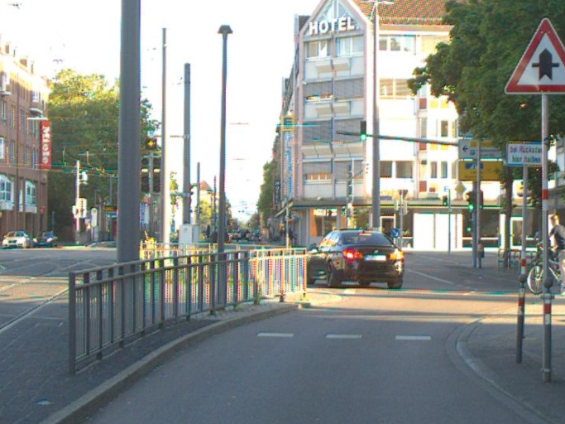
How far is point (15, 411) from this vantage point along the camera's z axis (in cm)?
1031

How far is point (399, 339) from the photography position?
19186 millimetres

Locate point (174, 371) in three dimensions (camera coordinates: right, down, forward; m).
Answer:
(-1.17, 1.64, 14.43)

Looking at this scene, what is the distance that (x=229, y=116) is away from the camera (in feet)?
74.6

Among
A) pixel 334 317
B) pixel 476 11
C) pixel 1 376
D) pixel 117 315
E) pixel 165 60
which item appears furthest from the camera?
pixel 476 11

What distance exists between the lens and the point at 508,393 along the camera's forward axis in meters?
12.9

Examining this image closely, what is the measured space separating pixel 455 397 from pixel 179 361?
4.11m

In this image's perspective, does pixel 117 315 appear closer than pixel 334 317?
Yes

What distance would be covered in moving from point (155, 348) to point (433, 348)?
13.2 feet

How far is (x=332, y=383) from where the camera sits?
13565 mm

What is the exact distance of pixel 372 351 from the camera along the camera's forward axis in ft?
57.1

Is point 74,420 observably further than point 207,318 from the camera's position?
No

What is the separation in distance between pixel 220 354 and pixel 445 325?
570 centimetres

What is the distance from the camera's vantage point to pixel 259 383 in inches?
530

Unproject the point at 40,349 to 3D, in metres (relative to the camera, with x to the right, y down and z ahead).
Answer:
(-2.84, 1.55, 15.72)

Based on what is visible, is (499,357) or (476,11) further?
(476,11)

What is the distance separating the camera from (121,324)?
50.8 ft

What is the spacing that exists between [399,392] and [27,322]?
28.9ft

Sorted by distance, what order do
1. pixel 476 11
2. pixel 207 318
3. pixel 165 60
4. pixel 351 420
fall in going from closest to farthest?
pixel 351 420, pixel 207 318, pixel 165 60, pixel 476 11

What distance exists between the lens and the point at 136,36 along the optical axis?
19585 mm

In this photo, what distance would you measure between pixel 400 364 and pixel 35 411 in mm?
6192

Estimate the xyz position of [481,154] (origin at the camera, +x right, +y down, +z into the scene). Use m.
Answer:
(8.73, -2.39, 58.57)

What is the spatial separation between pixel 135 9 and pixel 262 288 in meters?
6.53
